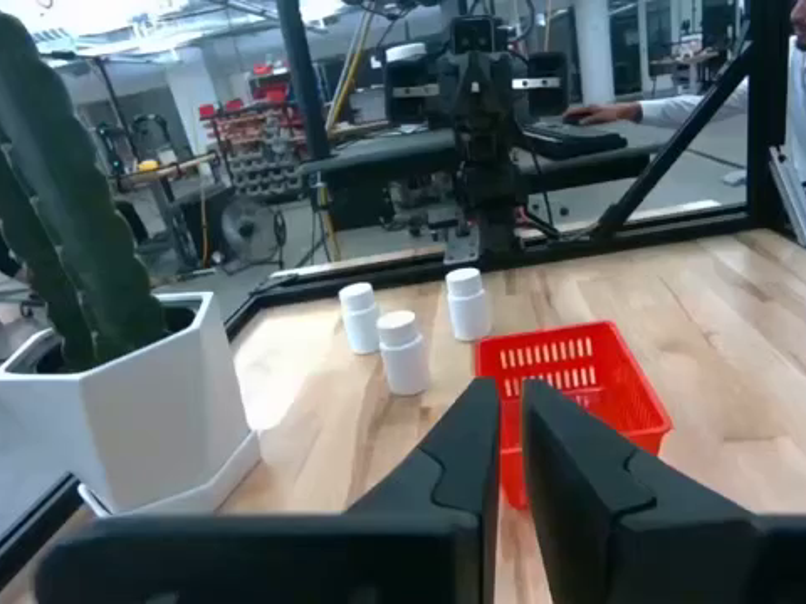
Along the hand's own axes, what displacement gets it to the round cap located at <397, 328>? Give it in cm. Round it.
The TCP reaches the round cap located at <397, 328> after a tool-frame translation of 7 cm to the left, 13 cm down and 36 cm forward.
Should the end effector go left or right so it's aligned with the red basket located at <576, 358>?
The red basket located at <576, 358>? right.
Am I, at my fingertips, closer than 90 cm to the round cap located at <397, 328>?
Yes.
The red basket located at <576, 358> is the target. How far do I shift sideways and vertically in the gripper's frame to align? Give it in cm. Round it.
Move 9 cm to the right and 14 cm down.
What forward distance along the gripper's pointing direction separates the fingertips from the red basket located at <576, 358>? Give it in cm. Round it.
Approx. 32 cm.
